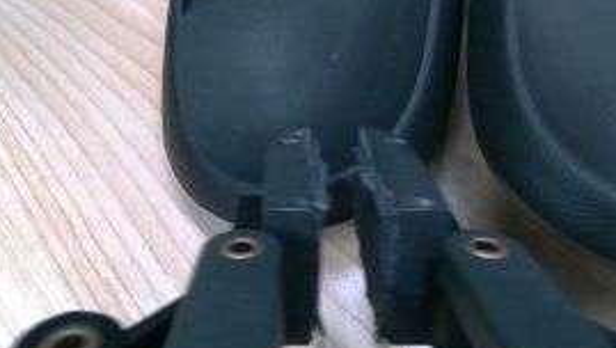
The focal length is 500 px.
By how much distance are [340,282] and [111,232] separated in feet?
0.241

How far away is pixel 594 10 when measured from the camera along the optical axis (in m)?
0.121

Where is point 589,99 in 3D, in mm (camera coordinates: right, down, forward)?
(61, -16, 108)

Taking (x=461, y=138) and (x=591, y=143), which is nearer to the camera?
(x=591, y=143)

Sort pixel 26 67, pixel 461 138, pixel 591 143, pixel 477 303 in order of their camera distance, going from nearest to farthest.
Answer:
pixel 477 303 < pixel 591 143 < pixel 461 138 < pixel 26 67

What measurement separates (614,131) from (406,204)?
0.184ft

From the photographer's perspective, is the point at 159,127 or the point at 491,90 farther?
the point at 159,127

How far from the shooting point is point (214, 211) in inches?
5.08

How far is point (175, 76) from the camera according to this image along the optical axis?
15.1 cm

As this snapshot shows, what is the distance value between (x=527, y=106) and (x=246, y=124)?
6.8cm

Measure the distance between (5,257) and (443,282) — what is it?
144mm

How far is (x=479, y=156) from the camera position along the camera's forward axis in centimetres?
15.0

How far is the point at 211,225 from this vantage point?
153mm

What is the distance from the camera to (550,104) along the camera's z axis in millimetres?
107

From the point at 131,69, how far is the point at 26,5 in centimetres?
7.5

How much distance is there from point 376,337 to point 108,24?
0.162m

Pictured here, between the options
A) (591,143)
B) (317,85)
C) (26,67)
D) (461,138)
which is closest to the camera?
(591,143)

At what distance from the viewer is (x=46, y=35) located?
0.672 feet

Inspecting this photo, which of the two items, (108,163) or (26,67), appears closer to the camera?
(108,163)

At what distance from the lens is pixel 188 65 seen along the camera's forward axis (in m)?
0.150

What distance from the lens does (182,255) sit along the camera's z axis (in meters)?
0.149

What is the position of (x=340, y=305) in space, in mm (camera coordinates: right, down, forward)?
(8, 35, 136)

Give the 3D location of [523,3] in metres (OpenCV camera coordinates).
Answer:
(0.053, -0.042, 0.121)
